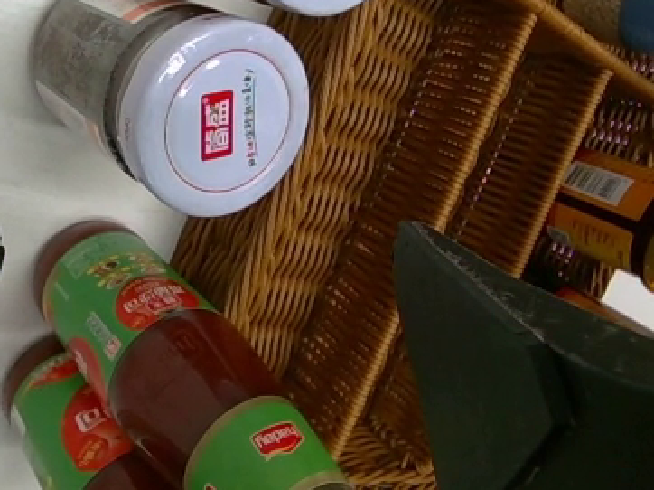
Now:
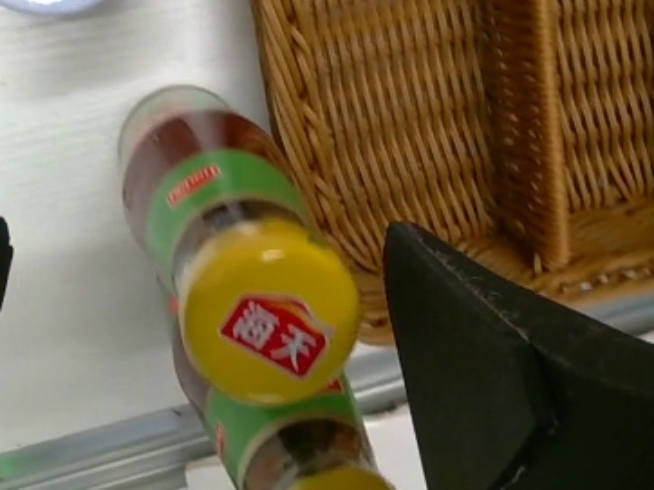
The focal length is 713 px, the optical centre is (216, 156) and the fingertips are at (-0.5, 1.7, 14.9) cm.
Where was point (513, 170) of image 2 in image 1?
[305, 383]
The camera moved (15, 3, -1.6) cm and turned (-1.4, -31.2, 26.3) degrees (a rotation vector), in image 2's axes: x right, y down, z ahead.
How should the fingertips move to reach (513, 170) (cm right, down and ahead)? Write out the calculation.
Same point in image 1: (305, 383)
Lens distortion: small
With the camera's turn undone = (305, 383) rotated by (1.4, 31.2, -26.3) degrees = (893, 242)
Disparity in x = 893 - 513 = 380 px
Pixels from centre = 893 - 216 = 677 px
Depth = (focal length · move right - pixels from centre · move ahead) / disparity = (713 · 15 - 677 · (-1.6)) / 380 = (10695 - (-1083.2)) / 380 = 11778.2 / 380 = 31.0 cm
Right of the camera = (x - centre x) · depth / focal length = (513 - 216) · 31.0 / 713 = 12.9 cm
Down from the camera = (y - centre y) · depth / focal length = (170 - 156) · 31.0 / 713 = 0.6 cm
From the fingertips = (right, down, depth) - fingertips = (12.9, 0.6, 31.0) - (-0.5, 1.7, 14.9) = (13.4, -1.1, 16.1) cm
If I closed now, would that point be between the fingertips? no
